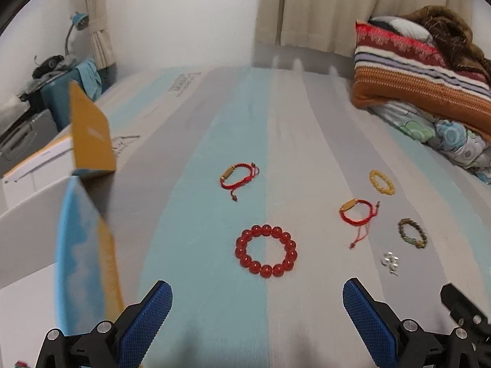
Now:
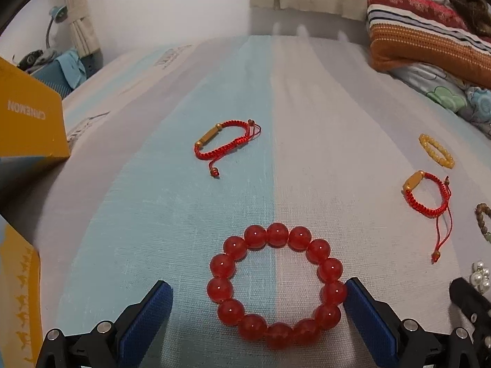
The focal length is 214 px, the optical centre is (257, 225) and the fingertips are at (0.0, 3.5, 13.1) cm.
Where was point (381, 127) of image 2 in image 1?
[340, 166]
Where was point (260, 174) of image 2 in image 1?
[259, 198]
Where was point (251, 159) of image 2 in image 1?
[253, 190]
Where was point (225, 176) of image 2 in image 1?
[240, 200]
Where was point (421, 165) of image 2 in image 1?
[361, 194]
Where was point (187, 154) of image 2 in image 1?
[215, 184]
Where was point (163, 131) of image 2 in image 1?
[195, 164]
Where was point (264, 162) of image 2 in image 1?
[261, 191]
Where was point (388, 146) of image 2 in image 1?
[340, 181]
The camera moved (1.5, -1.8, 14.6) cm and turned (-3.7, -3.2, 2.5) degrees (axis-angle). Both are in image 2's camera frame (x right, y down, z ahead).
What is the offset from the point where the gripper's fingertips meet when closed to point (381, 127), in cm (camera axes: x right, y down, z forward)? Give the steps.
Match in image 1: (340, 166)
Lens distortion: too large to triangulate
Depth by eye ≈ 23.1 cm
Right of the camera ≈ 16.9 cm
Down from the camera ≈ -13.4 cm
From the fingertips = (right, down, depth) − fingertips = (16.9, -13.4, 23.1) − (0.0, 3.5, 13.1) = (16.9, -16.9, 10.0) cm
Is that point where the fingertips would close? no
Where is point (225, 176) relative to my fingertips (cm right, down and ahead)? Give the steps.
Match in image 1: (240, 200)
Lens distortion: too large to triangulate
Depth by eye ≈ 16.3 cm
Right of the camera = (x − centre x) × depth ÷ focal length = (225 − 257) × 16.3 ÷ 214 = -2.4 cm
Down from the camera = (y − centre y) × depth ÷ focal length = (176 − 225) × 16.3 ÷ 214 = -3.7 cm
From the fingertips = (right, down, depth) − fingertips = (-2.4, -3.7, 16.3) − (0.0, 3.5, 13.1) = (-2.4, -7.2, 3.2) cm
Is that point where the fingertips would close? no
